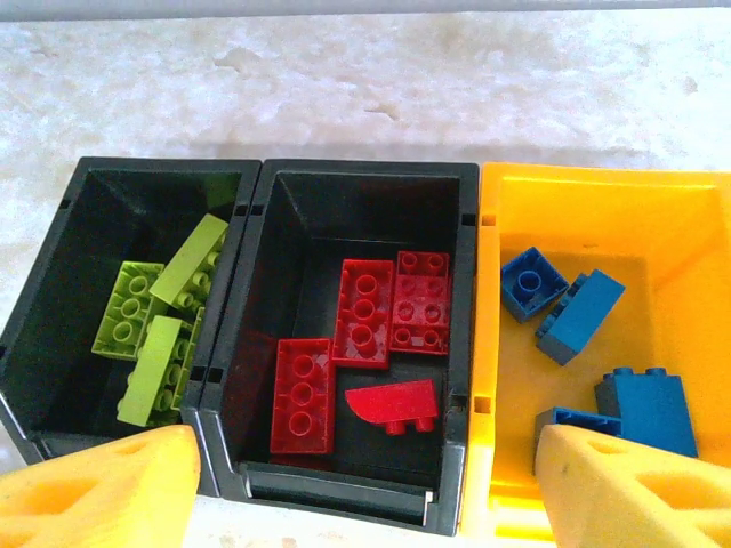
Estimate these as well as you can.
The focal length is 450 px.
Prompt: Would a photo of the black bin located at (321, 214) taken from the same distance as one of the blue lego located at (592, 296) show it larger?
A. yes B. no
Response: A.

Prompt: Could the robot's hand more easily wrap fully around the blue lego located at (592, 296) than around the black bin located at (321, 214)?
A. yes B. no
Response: A.

